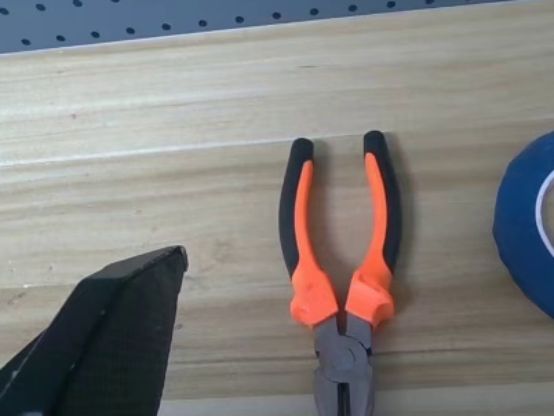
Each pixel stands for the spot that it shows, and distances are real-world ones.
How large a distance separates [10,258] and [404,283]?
195 mm

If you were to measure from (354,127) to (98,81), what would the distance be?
6.46 inches

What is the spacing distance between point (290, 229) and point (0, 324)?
0.144 meters

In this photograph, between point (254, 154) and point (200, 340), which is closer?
point (200, 340)

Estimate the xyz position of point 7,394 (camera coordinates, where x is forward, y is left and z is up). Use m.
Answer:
(0.064, 0.031, -0.021)

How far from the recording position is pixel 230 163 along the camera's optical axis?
290 millimetres

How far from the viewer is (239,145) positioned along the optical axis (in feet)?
0.971

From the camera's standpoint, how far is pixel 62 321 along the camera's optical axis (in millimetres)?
73

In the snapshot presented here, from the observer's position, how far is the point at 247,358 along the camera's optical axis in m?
0.231

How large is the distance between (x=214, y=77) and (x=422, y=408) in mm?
218

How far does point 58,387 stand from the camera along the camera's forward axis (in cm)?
6.4

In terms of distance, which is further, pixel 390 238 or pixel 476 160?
pixel 476 160

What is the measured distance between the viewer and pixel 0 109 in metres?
0.347

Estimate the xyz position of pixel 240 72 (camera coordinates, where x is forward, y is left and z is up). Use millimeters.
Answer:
(326, 21, 80)

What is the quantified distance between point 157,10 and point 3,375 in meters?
0.321

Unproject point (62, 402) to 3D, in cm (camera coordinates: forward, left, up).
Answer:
(6.3, 2.4, -2.2)

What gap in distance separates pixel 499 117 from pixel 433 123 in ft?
0.113

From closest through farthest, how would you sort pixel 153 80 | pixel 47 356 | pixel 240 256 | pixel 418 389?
1. pixel 47 356
2. pixel 418 389
3. pixel 240 256
4. pixel 153 80

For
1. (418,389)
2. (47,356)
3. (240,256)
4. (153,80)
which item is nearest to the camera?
(47,356)

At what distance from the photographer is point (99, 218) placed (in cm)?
28.5

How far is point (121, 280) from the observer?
81 mm

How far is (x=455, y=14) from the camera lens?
323 mm

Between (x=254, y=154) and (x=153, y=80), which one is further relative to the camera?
(x=153, y=80)
